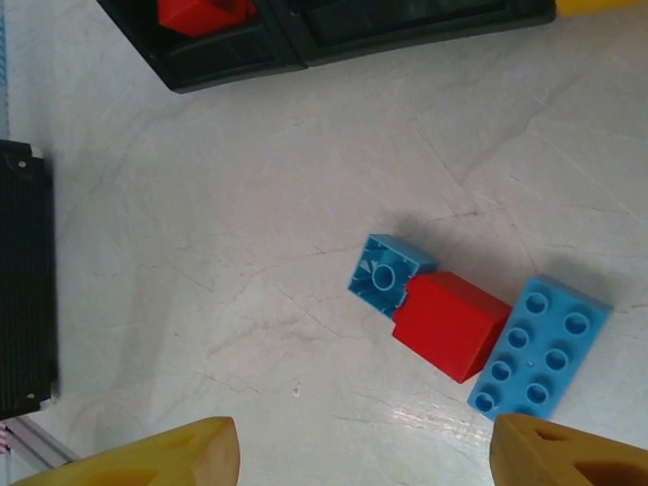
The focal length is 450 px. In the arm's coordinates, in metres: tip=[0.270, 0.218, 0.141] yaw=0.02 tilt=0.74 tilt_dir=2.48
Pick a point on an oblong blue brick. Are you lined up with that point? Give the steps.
Oblong blue brick: pixel (541, 347)
Spot straight below the gripper: (515, 354)
Gap right in the picture ~ 0.010 m
Gap up in the picture ~ 0.003 m
Picture right, in the arm's axes = (cos(yaw), sin(yaw)) = (cos(0.02), sin(0.02)) = (1.000, 0.020)
Picture up, in the arm's axes = (-sin(yaw), cos(yaw)) = (-0.020, 1.000)
Move = gap right * picture right + gap up * picture up = 0.010 * (1.000, 0.020) + 0.003 * (-0.020, 1.000) = (0.010, 0.003) m
New position = tip + move = (0.270, 0.218) + (0.010, 0.003) = (0.280, 0.221) m
Distance to move = sqrt(0.010**2 + 0.003**2) = 0.010 m
Lined up (within 0.02 m)? 0.010 < 0.02, so yes
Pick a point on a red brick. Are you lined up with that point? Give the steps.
Red brick: pixel (451, 326)
Spot straight below the gripper: (515, 354)
Gap right in the picture ~ -0.023 m
Gap up in the picture ~ 0.010 m
Picture right, in the arm's axes = (cos(yaw), sin(yaw)) = (cos(0.02), sin(0.02)) = (1.000, 0.020)
Picture up, in the arm's axes = (-sin(yaw), cos(yaw)) = (-0.020, 1.000)
Move = gap right * picture right + gap up * picture up = -0.023 * (1.000, 0.020) + 0.010 * (-0.020, 1.000) = (-0.023, 0.010) m
New position = tip + move = (0.270, 0.218) + (-0.023, 0.010) = (0.247, 0.228) m
Distance to move = sqrt((-0.023)**2 + 0.010**2) = 0.025 m
Lined up (within 0.02 m)? 0.025 >= 0.02, so no
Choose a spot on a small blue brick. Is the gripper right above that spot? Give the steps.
Small blue brick: pixel (384, 275)
Spot straight below the gripper: (515, 354)
Gap right in the picture ~ -0.063 m
Gap up in the picture ~ 0.031 m
Picture right, in the arm's axes = (cos(yaw), sin(yaw)) = (cos(0.02), sin(0.02)) = (1.000, 0.020)
Picture up, in the arm's axes = (-sin(yaw), cos(yaw)) = (-0.020, 1.000)
Move = gap right * picture right + gap up * picture up = -0.063 * (1.000, 0.020) + 0.031 * (-0.020, 1.000) = (-0.064, 0.030) m
New position = tip + move = (0.270, 0.218) + (-0.064, 0.030) = (0.206, 0.248) m
Distance to move = sqrt((-0.064)**2 + 0.030**2) = 0.071 m
Lined up (within 0.02 m)? 0.071 >= 0.02, so no
